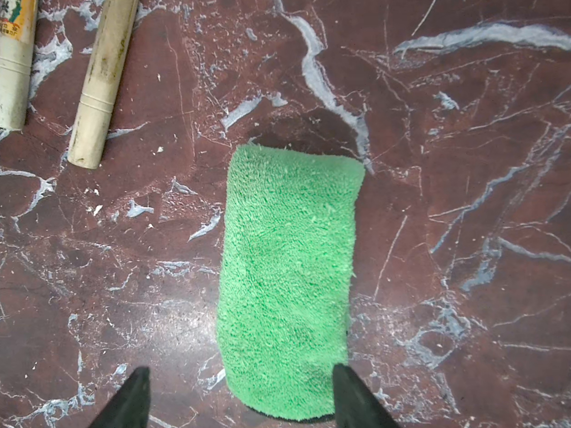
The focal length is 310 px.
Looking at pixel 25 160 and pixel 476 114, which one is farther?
pixel 25 160

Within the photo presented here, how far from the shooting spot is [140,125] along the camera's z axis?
230mm

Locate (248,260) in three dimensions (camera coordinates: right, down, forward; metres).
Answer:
(-0.023, 0.025, 0.180)

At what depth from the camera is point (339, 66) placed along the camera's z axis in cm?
21.3

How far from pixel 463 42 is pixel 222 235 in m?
0.20

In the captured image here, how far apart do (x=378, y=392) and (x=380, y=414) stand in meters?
0.20

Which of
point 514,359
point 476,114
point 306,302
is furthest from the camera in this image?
point 514,359

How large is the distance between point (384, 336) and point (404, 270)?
0.159 ft

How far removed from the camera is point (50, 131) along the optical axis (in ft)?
0.78

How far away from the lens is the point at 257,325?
188mm

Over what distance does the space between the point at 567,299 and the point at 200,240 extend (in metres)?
0.25

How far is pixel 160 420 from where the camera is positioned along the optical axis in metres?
0.27

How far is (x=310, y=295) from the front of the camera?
0.577ft

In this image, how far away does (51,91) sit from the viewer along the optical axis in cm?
23.1

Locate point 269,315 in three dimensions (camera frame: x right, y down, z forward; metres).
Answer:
(-0.011, 0.056, 0.183)

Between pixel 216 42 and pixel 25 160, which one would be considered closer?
pixel 216 42

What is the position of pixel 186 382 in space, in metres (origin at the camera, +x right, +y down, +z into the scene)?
(-0.089, 0.139, 0.261)

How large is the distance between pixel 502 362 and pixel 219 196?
223mm

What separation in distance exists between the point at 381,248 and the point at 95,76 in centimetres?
23.7

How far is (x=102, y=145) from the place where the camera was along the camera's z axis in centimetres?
22.3

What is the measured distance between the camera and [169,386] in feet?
0.86

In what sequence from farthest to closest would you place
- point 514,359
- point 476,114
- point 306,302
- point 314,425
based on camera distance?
point 314,425 > point 514,359 > point 476,114 > point 306,302

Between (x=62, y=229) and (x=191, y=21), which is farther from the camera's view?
(x=62, y=229)
